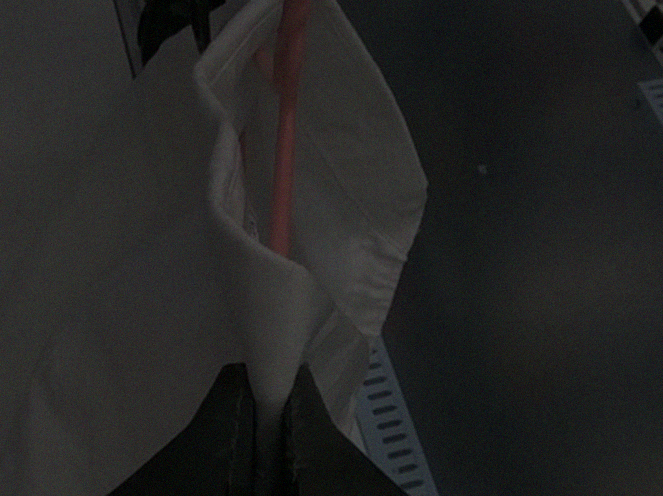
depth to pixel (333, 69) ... 18.2cm
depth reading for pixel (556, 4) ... 76.7cm
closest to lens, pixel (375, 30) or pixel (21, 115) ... pixel (21, 115)
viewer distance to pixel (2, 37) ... 60.4cm
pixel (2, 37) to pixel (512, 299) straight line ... 48.0cm
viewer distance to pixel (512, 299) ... 58.6cm
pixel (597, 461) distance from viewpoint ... 53.6cm
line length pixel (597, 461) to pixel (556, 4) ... 46.5cm
